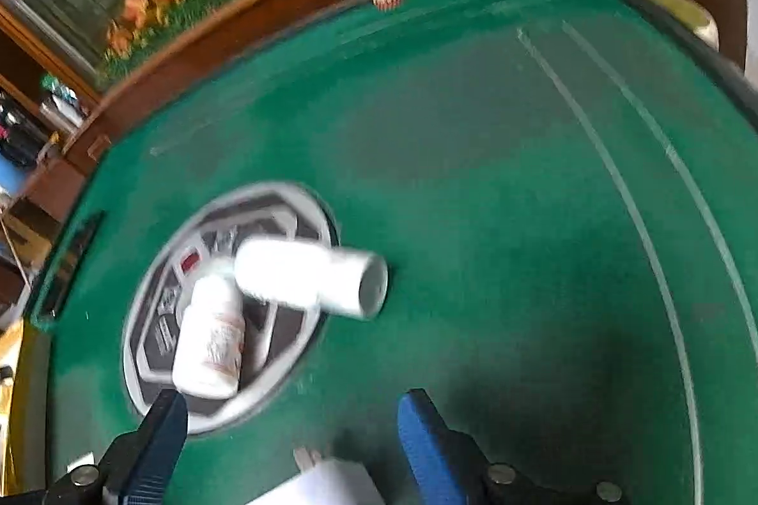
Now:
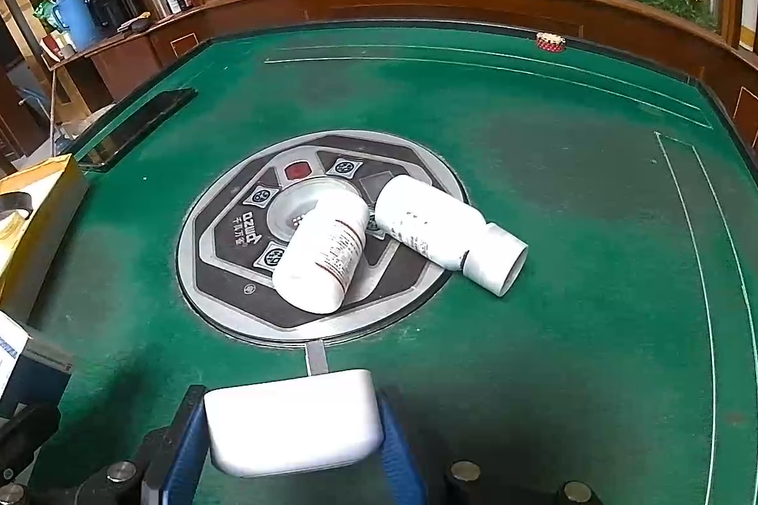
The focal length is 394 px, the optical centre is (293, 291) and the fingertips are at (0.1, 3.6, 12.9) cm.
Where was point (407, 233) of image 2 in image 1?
[268, 295]
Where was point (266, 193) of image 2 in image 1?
[172, 295]
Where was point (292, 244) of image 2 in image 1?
[180, 350]
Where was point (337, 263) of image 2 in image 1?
[213, 356]
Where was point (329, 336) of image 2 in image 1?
[244, 410]
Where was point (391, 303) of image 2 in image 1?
[284, 360]
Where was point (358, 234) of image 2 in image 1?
[228, 317]
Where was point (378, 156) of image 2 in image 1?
[251, 213]
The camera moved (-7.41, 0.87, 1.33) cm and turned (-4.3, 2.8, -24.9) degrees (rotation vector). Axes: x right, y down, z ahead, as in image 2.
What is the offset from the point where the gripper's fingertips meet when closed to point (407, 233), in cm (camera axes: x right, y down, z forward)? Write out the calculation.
Match in image 1: (268, 295)
Lens distortion: small
Corrected for the turn = (268, 295) rotated by (4.3, -2.8, 24.9) degrees = (256, 251)
Disparity in x = 256 − 407 = -151 px
Pixels from centre = 256 − 293 = -37 px
Depth = (focal length × move right − pixels from centre × move ahead) / disparity = (394 × (-7.41) − (-37) × 1.33) / (-151) = (-2919.54 − (-49.21)) / (-151) = -2870.33 / (-151) = 19.0 cm
Right of the camera ≈ 5.7 cm
Down from the camera ≈ -2.9 cm
From the fingertips = (right, down, depth) − fingertips = (5.7, -2.9, 19.0) − (0.1, 3.6, 12.9) = (5.6, -6.5, 6.1) cm
Between the fingers? no
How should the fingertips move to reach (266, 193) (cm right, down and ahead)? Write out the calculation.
Match in image 1: (172, 295)
Lens distortion: small
Corrected for the turn = (172, 295) rotated by (4.3, -2.8, 24.9) degrees = (167, 209)
Disparity in x = 167 − 266 = -99 px
Pixels from centre = 167 − 293 = -126 px
Depth = (focal length × move right − pixels from centre × move ahead) / disparity = (394 × (-7.41) − (-126) × 1.33) / (-99) = (-2919.54 − (-167.58)) / (-99) = -2751.96 / (-99) = 27.8 cm
Right of the camera ≈ -1.9 cm
Down from the camera ≈ -7.1 cm
From the fingertips = (right, down, depth) − fingertips = (-1.9, -7.1, 27.8) − (0.1, 3.6, 12.9) = (-2.0, -10.7, 14.9) cm
Between the fingers? no
